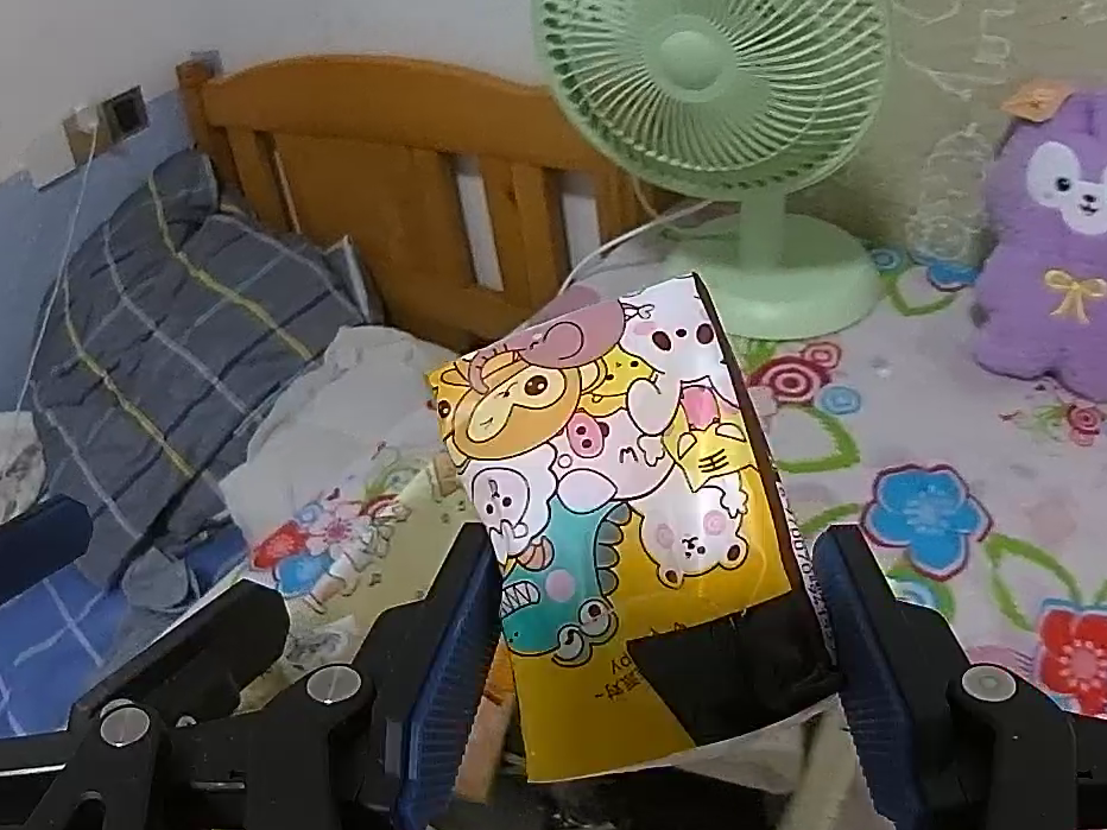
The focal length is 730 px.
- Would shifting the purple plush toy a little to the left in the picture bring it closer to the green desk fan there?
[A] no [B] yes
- [B]
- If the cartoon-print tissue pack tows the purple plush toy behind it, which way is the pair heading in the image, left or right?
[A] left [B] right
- [A]
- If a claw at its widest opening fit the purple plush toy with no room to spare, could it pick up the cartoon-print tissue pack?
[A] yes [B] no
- [A]
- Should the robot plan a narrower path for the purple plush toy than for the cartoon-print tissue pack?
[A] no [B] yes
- [A]
